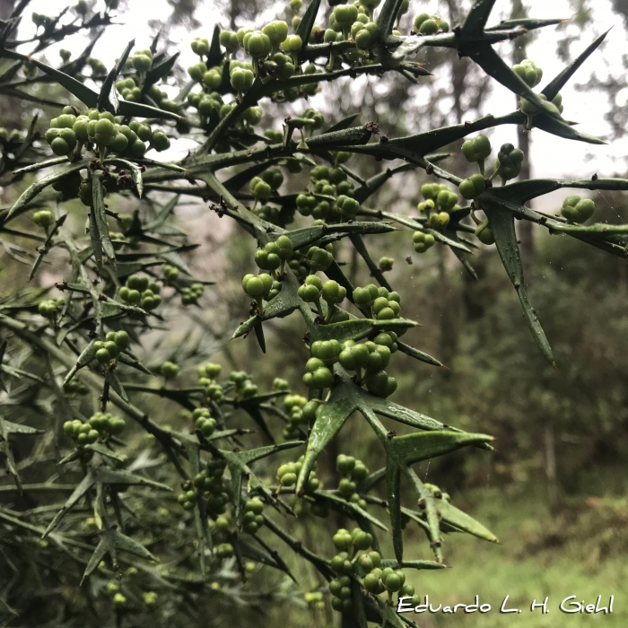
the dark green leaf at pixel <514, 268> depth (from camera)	17 cm
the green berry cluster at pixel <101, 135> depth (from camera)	17 cm
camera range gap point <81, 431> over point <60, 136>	5 cm
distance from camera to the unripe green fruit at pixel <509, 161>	17 cm
